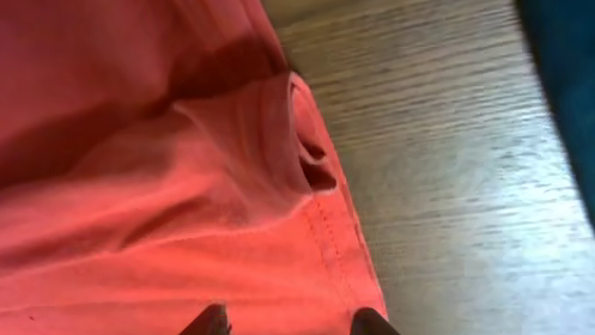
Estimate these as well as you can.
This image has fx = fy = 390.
(1) Need the camera-distance difference: the point at 534,296 minus the point at 479,84. Answer in cm. Return JSON.
Solution: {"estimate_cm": 3.6}
(2) From the camera's point of view, is the point at 35,11 more than 28 centimeters away? Return JSON.
Solution: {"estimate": false}
(3) How far does the camera sit from the point at 198,132, in cm? Return JSON.
Solution: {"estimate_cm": 12.6}
(4) Range to the point at 198,126, in cm? Return JSON.
Solution: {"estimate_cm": 12.5}
(5) From the camera, how far is the point at 248,41, in cm? Return JSON.
Solution: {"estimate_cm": 11.3}
